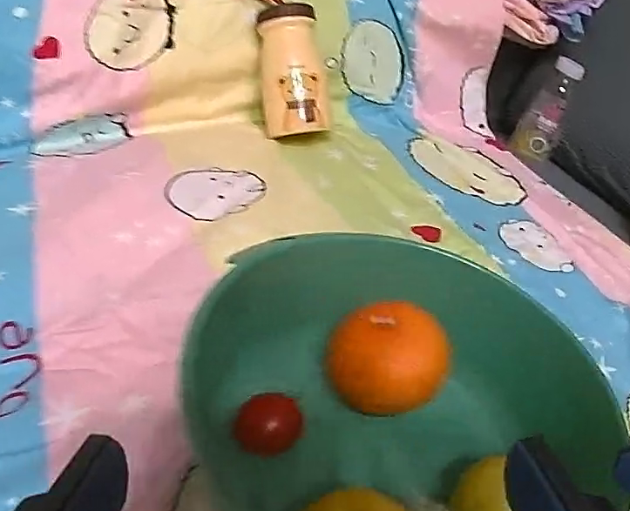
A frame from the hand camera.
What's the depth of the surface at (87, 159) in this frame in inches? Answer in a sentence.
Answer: Judging by eye, the surface at (87, 159) is 17.9 inches from the camera.
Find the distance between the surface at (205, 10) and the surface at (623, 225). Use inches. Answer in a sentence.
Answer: Measured in 3D, the distance from the surface at (205, 10) to the surface at (623, 225) is 23.3 inches.
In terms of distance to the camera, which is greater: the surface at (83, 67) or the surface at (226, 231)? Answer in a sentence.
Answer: Between the surface at (226, 231) and the surface at (83, 67), the one that lies farther from the camera is the surface at (83, 67).
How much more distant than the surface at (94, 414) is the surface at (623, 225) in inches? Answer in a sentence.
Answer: Taking the surface at (94, 414) as the reference, the surface at (623, 225) is farther away by 15.4 inches.
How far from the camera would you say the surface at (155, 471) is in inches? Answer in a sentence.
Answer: The surface at (155, 471) is at a depth of 9.0 inches.
